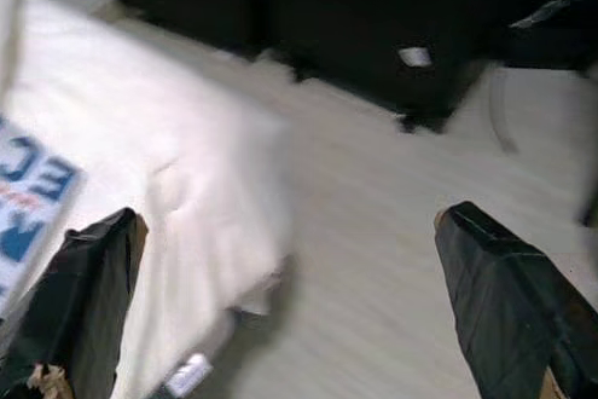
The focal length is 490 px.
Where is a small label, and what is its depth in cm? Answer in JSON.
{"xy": [191, 374], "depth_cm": 45.0}
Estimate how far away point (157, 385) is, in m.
0.418
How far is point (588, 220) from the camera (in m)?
0.898
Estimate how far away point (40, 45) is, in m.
0.567
